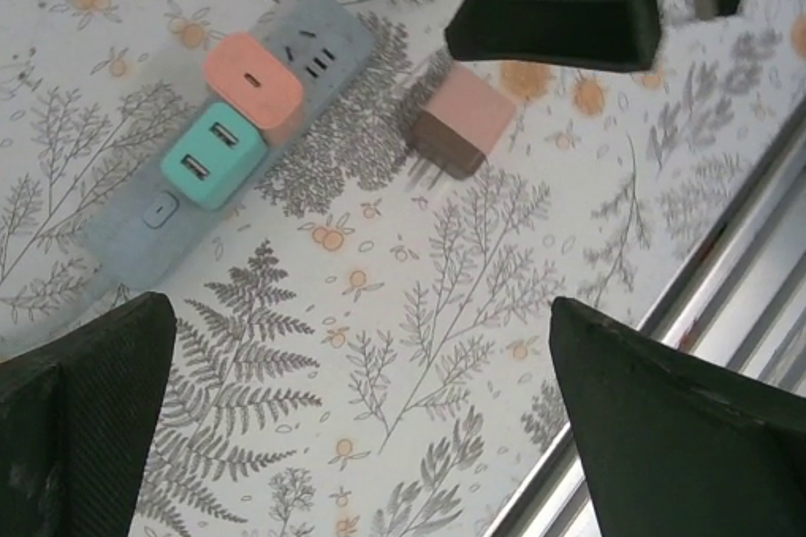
Operator: which way does the grey power strip at <326, 45> move in the image to get to the teal plug at <216, 157>, up or down?
Robot: down
Operator: In which horizontal direction must the teal plug at <216, 157> be translated to be centred in the frame?
Robot: right
Operator: The location of the grey power strip at <326, 45>: how do I move the salmon plug at <258, 83> there, using the camera's left/right, up/down and forward/back? Round it.
Robot: right 3 cm, up 3 cm, forward 4 cm
Operator: Is the width of the teal plug at <216, 157> under 9.8 cm? Return a boolean.
Robot: true
